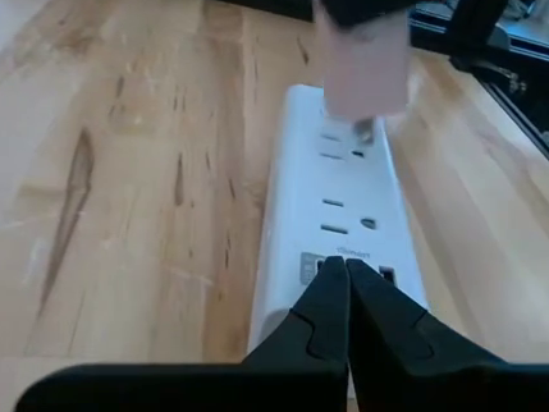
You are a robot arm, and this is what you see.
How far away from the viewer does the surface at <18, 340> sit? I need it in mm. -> 130 millimeters
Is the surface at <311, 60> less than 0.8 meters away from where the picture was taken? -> Yes
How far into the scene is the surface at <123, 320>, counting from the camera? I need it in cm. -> 14.2 centimeters
